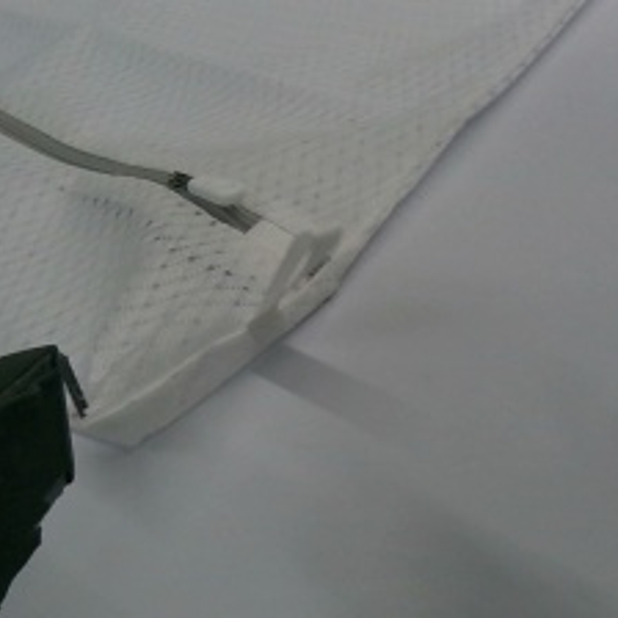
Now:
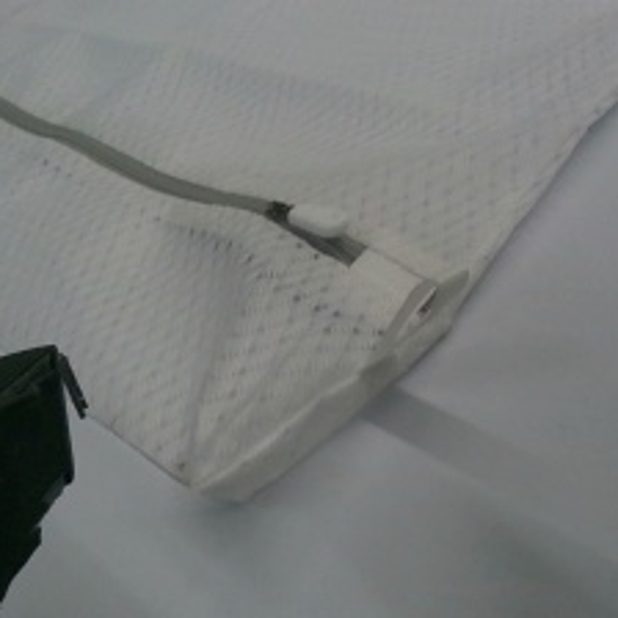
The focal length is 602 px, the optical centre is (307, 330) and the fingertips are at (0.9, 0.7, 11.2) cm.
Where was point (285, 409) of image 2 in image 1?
[175, 356]
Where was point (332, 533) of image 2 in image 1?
[218, 474]
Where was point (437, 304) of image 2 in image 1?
[324, 269]
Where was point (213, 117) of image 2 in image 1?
[122, 95]
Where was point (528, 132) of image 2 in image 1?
[413, 121]
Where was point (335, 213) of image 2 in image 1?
[232, 184]
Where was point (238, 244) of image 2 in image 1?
[139, 211]
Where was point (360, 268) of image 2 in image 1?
[253, 235]
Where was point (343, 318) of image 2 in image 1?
[234, 277]
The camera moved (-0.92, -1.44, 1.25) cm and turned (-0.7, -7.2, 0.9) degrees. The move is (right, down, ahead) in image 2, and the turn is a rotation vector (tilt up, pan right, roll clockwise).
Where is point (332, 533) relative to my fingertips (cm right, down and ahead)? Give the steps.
In image 1: (218, 474)
Lens distortion: small
With the camera's turn undone = (218, 474) rotated by (0.7, 7.2, -0.9) degrees = (297, 466)
Disparity in y = 466 - 533 = -67 px
Pixels from centre = 466 - 330 = 136 px
Depth = (focal length * move down - pixels from centre * move ahead) / disparity = (602 * (-1.44) - 136 * 1.25) / (-67) = (-866.88 - 170) / (-67) = -1036.88 / (-67) = 15.5 cm
Right of the camera = (x - centre x) * depth / focal length = (332 - 307) * 15.5 / 602 = 0.6 cm
Down from the camera = (y - centre y) * depth / focal length = (533 - 330) * 15.5 / 602 = 5.2 cm
From the fingertips = (right, down, depth) - fingertips = (0.6, 5.2, 15.5) - (0.9, 0.7, 11.2) = (-0.3, 4.5, 4.3) cm
Would closing now pinch that exact spot? no
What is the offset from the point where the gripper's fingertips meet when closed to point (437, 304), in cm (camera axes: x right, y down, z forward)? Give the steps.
In image 1: (324, 269)
Lens distortion: small
With the camera's turn undone = (324, 269) rotated by (0.7, 7.2, -0.9) degrees = (399, 260)
Disparity in y = 260 - 304 = -44 px
Pixels from centre = 260 - 330 = -70 px
Depth = (focal length * move down - pixels from centre * move ahead) / disparity = (602 * (-1.44) - (-70) * 1.25) / (-44) = (-866.88 - (-87.5)) / (-44) = -779.38 / (-44) = 17.7 cm
Right of the camera = (x - centre x) * depth / focal length = (437 - 307) * 17.7 / 602 = 3.8 cm
Down from the camera = (y - centre y) * depth / focal length = (304 - 330) * 17.7 / 602 = -0.8 cm
From the fingertips = (right, down, depth) - fingertips = (3.8, -0.8, 17.7) - (0.9, 0.7, 11.2) = (2.9, -1.5, 6.5) cm
Would closing now pinch that exact spot? no
